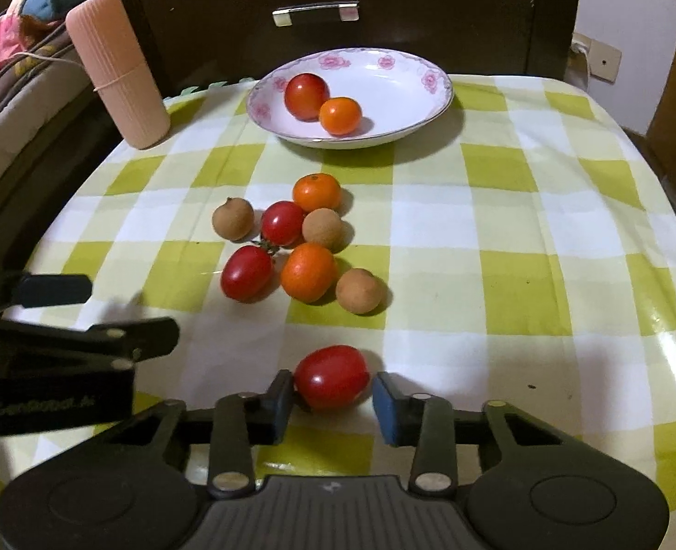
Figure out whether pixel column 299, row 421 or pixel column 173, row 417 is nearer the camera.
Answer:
Pixel column 173, row 417, I think.
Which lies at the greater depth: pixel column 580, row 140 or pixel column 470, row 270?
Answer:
The more distant is pixel column 580, row 140.
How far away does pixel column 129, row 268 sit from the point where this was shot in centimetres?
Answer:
I'd estimate 23.3 centimetres.
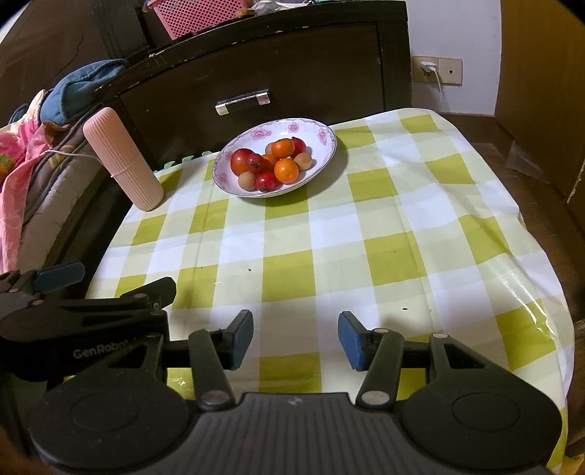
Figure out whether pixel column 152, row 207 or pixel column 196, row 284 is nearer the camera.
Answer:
Pixel column 196, row 284, I think.
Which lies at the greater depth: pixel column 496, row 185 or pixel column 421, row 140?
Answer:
The more distant is pixel column 421, row 140.
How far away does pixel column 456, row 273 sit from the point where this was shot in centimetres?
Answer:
I'd estimate 23.9 centimetres.
